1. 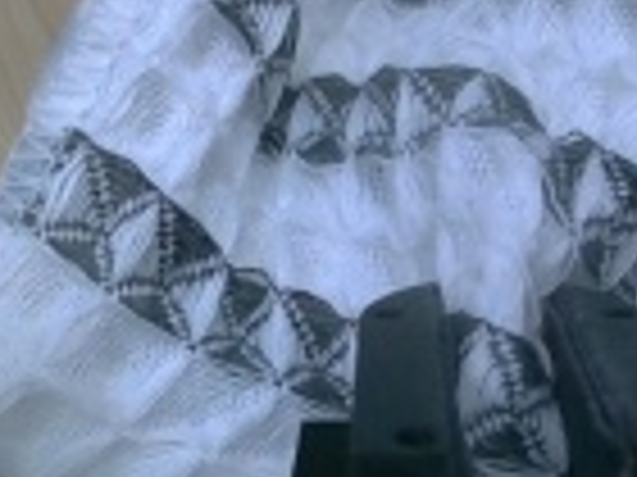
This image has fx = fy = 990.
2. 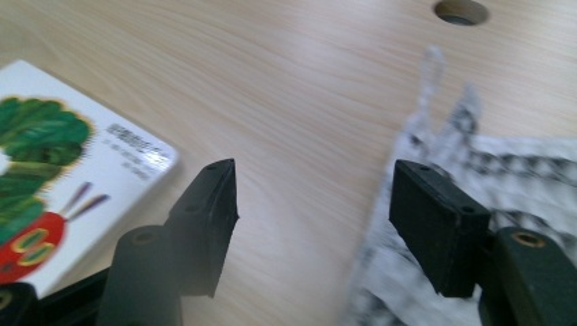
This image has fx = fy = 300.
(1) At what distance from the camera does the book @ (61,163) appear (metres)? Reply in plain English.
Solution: It's roughly 0.173 m from the lens.
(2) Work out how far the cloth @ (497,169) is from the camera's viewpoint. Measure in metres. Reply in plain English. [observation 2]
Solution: It's 0.172 m away.
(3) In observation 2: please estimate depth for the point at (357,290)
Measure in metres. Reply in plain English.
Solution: I'd estimate 0.140 m.
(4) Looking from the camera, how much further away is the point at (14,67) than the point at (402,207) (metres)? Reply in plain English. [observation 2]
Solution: That's about 0.136 m.
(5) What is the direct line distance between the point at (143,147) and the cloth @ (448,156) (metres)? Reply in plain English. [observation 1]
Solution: They're about 0.036 m apart.
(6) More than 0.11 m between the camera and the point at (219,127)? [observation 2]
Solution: Yep.
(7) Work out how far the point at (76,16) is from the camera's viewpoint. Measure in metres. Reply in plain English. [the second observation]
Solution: It's roughly 0.297 m from the lens.
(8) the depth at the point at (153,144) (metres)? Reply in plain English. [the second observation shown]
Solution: I'd say 0.180 m.
